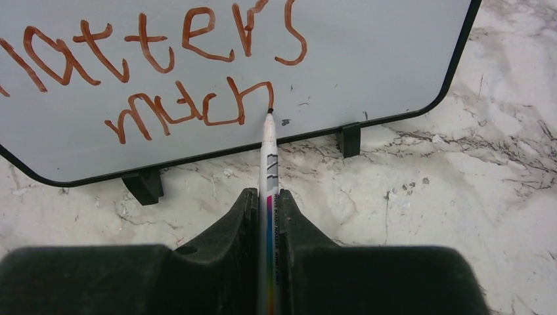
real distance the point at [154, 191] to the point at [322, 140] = 13.8 cm
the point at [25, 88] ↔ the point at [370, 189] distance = 23.4 cm
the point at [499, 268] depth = 22.8 cm
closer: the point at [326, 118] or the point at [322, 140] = the point at [326, 118]
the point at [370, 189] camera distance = 23.4 cm
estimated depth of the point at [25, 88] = 15.2 cm
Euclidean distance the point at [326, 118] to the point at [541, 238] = 20.7 cm
